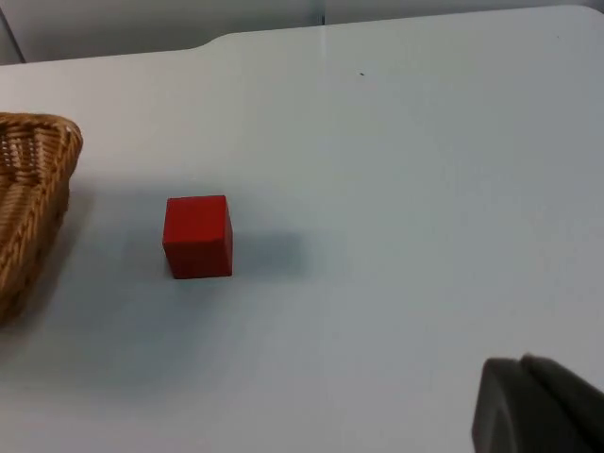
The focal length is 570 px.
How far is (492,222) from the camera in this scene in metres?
0.51

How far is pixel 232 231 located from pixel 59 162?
0.15m

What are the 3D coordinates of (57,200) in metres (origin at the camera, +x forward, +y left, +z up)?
(0.472, 0.198, 0.035)

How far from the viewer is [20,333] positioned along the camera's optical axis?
456mm

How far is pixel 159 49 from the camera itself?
2.611 feet

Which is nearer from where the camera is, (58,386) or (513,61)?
(58,386)

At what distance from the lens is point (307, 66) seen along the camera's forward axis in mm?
693

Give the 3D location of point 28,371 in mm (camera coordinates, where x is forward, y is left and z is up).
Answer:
(433, 203, -96)

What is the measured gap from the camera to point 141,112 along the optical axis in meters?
0.65

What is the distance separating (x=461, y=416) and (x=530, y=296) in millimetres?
122

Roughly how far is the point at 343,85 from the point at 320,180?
0.16 metres

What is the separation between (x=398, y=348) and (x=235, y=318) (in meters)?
0.13

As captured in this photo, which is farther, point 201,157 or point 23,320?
point 201,157

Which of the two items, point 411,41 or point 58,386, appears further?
point 411,41

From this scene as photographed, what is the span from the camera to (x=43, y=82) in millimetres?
693

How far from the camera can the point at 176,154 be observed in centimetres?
59.4

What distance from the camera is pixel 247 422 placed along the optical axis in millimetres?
397
